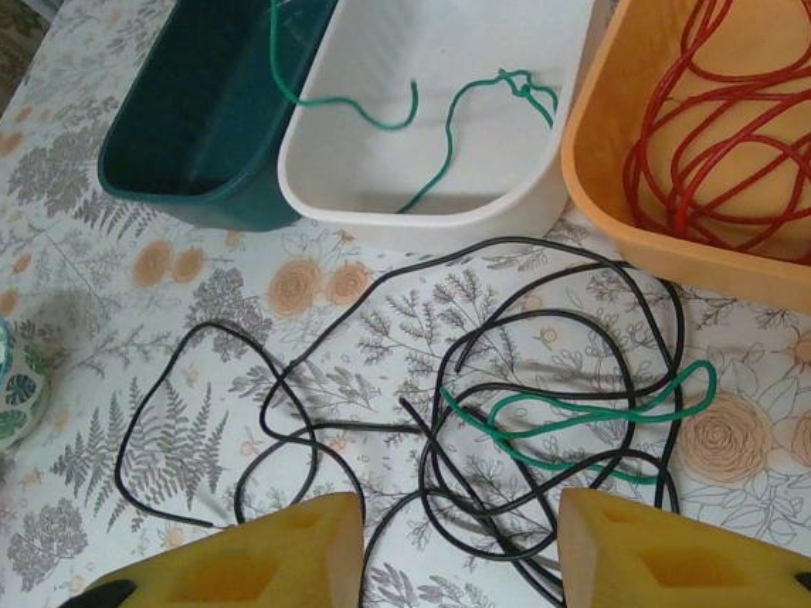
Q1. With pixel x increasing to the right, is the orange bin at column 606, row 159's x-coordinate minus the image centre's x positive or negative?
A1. positive

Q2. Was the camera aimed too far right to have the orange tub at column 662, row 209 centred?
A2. no

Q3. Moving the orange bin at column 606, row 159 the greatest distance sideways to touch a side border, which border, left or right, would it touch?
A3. left

